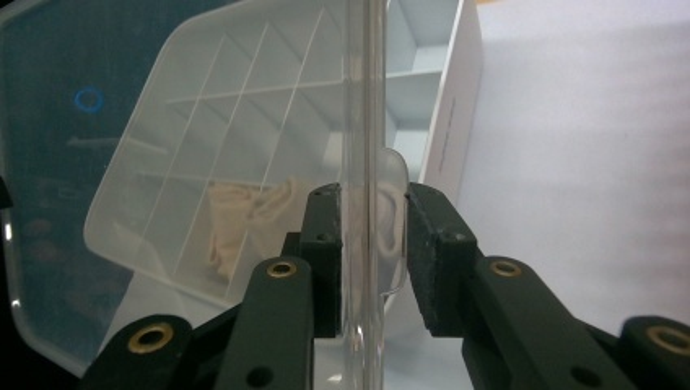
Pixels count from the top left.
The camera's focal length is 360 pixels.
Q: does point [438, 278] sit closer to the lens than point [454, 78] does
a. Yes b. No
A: a. Yes
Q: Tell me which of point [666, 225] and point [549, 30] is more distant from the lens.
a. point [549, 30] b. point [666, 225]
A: a. point [549, 30]
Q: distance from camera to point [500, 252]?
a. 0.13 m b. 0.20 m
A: b. 0.20 m
